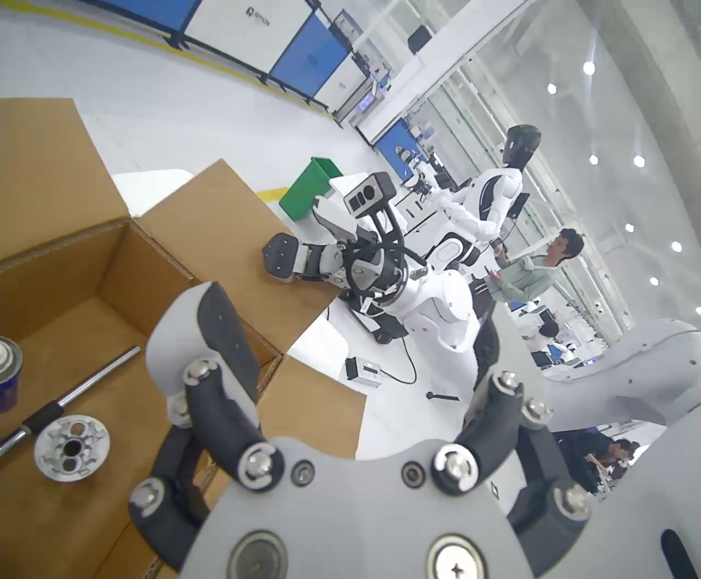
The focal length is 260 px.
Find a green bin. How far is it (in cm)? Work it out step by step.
Position in the image: (312, 183)
Edge pixels: (287, 214), (331, 160)
Apparent size = √((331 - 287)² + (214 - 160)²) = 70 px
Physical size ≈ 52.8 cm
Distance = focal length × physical size / apparent size = 260 × 52.8 / 70 = 196.1 cm
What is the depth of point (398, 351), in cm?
219.9
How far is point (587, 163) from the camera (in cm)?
446.0
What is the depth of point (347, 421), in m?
0.306
